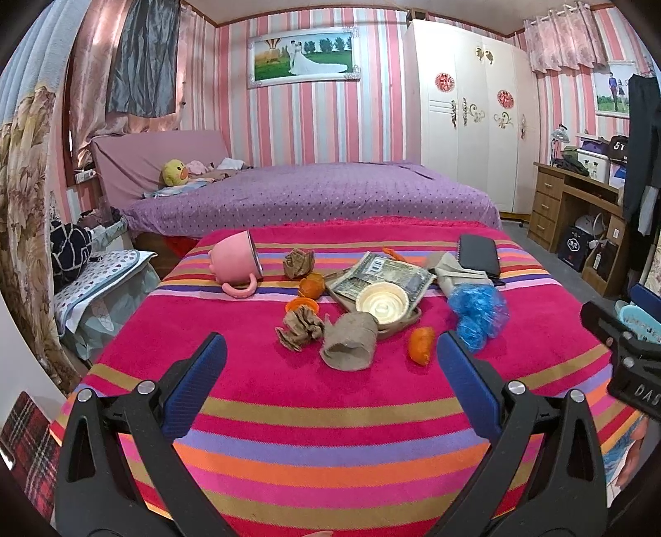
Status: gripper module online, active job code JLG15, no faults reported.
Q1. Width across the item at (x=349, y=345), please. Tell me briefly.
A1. Around 5.1 centimeters across.

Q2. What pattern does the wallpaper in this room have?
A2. The wallpaper has vertical stripes.

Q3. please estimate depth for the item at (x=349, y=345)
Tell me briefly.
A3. About 22.2 centimeters from the camera.

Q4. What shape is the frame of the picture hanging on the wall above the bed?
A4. The picture frame is rectangular.

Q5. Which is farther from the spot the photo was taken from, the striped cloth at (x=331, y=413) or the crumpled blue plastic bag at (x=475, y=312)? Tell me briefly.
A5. The crumpled blue plastic bag is further.

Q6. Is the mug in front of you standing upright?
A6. No, the mug is tipped over rather than standing upright.

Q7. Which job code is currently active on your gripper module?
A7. The active job code is JLG15.

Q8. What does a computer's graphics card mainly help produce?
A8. Images on the screen

